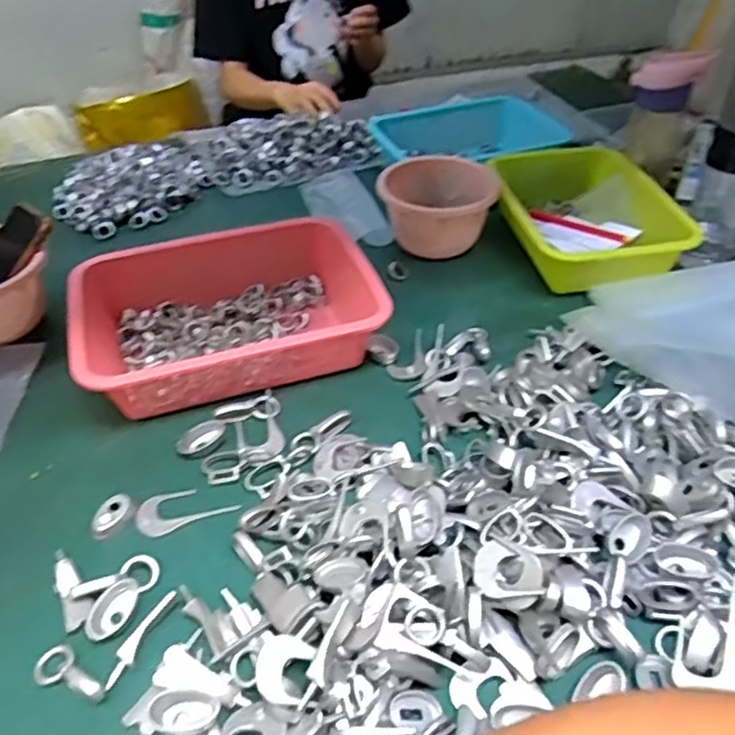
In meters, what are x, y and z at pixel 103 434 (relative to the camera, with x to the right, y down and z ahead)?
(-0.255, 0.065, 0.650)

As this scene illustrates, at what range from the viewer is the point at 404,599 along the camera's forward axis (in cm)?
47.2

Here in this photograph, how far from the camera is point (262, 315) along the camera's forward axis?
2.528ft

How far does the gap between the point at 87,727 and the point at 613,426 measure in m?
0.469

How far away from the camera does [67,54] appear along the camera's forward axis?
6.580 feet

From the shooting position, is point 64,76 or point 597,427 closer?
point 597,427

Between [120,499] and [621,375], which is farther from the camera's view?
[621,375]

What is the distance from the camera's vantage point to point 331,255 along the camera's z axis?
30.83 inches

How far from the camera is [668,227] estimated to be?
0.832m

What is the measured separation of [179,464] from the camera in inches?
24.19

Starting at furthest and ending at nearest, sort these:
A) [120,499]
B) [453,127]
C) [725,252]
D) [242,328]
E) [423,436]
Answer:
[453,127], [725,252], [242,328], [423,436], [120,499]

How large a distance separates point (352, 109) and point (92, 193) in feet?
2.097

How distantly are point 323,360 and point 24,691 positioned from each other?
0.382 metres

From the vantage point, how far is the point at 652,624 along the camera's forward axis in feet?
1.586

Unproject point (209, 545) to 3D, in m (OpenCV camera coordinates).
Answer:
(-0.132, 0.149, 0.560)

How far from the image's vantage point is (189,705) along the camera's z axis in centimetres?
44.2

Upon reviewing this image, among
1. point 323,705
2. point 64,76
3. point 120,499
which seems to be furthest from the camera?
point 64,76

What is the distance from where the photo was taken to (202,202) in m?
1.001

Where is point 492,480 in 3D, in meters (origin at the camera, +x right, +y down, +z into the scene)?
(0.103, 0.093, 0.556)

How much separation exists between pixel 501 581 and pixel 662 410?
0.826 ft

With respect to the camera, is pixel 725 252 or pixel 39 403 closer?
pixel 39 403

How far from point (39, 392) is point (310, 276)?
1.059 feet

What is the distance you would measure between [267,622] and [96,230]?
26.15 inches
